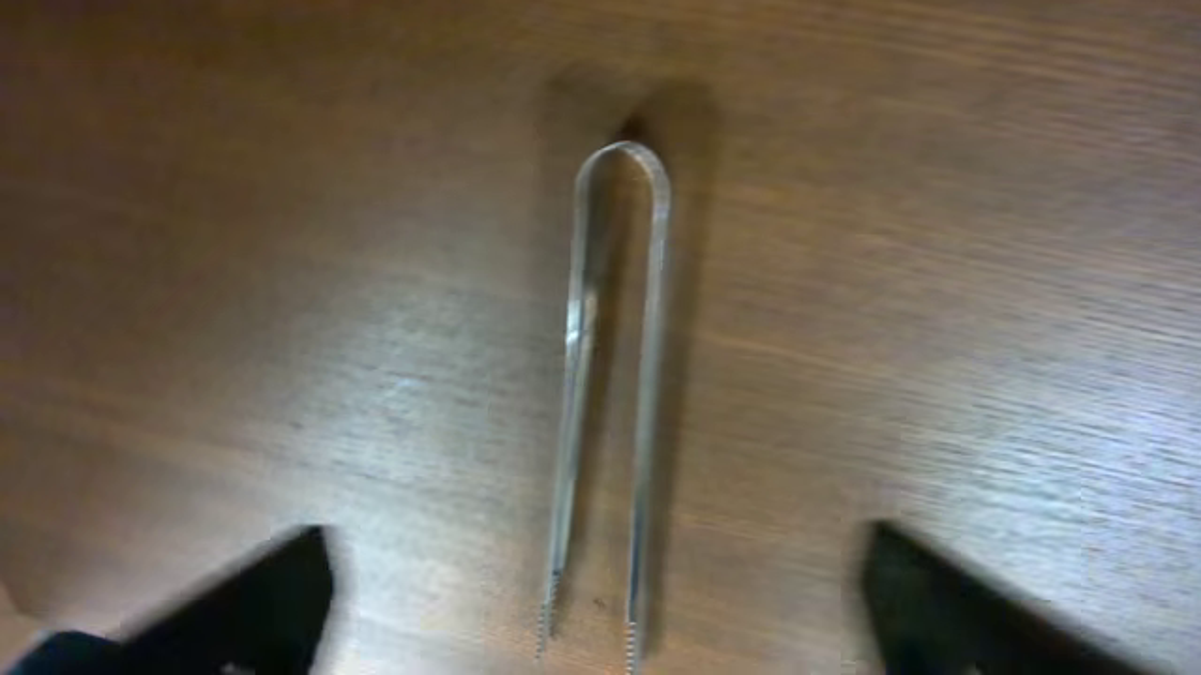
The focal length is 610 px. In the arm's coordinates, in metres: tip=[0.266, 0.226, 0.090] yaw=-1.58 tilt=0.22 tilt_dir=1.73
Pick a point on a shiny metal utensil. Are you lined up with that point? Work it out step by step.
Shiny metal utensil: at (586, 280)
Going straight down, the gripper lands at: (672, 296)
Error right in the picture ≈ -0.026 m
Error up in the picture ≈ 0.003 m
Picture right, in the arm's axes = (cos(yaw), sin(yaw)) = (cos(-1.58), sin(-1.58)) = (-0.009, -1.000)
Picture up, in the arm's axes = (-sin(yaw), cos(yaw)) = (1.000, -0.009)
Move = error right × picture right + error up × picture up = -0.026 × (-0.009, -1.000) + 0.003 × (1.000, -0.009) = (0.003, 0.026) m
Goal = tip + move = (0.266, 0.226) + (0.003, 0.026) = (0.269, 0.252) m
Distance to move = √(0.003² + 0.026²) = 0.026 m
Lined up (within 0.02 m)? 0.026 ≥ 0.02, so no
